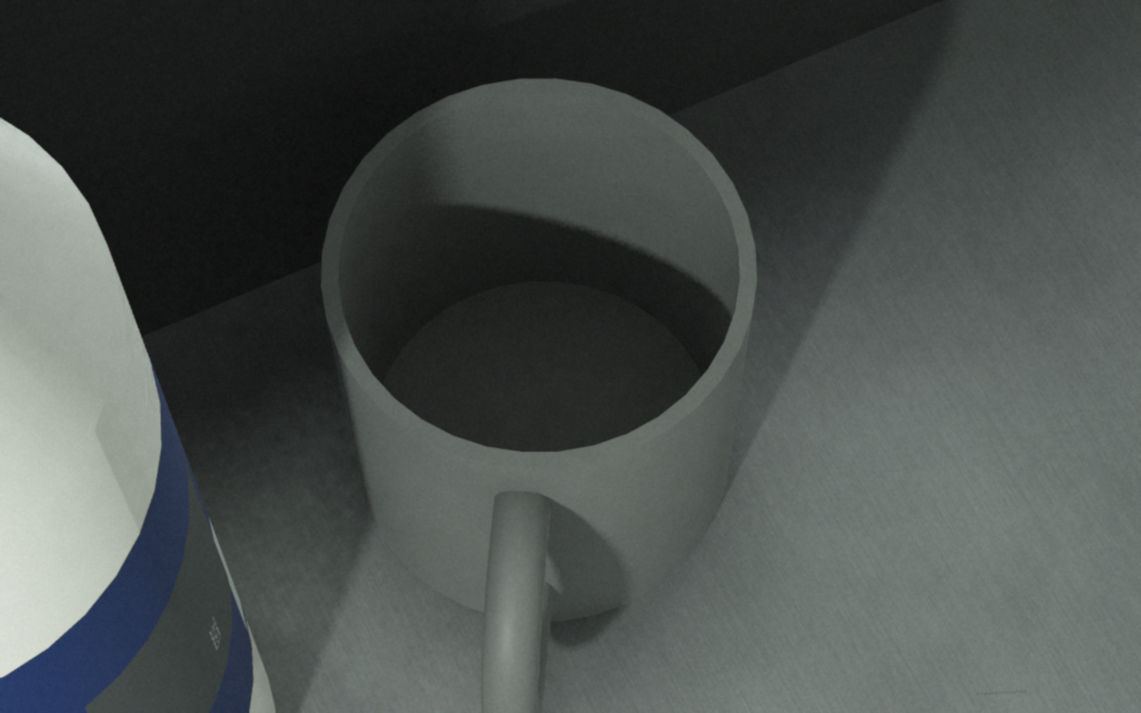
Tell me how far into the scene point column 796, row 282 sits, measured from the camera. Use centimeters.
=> 52.5 cm
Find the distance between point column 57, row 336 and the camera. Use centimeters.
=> 30.2 cm
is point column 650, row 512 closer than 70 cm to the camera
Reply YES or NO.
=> YES
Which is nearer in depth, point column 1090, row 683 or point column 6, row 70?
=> point column 6, row 70
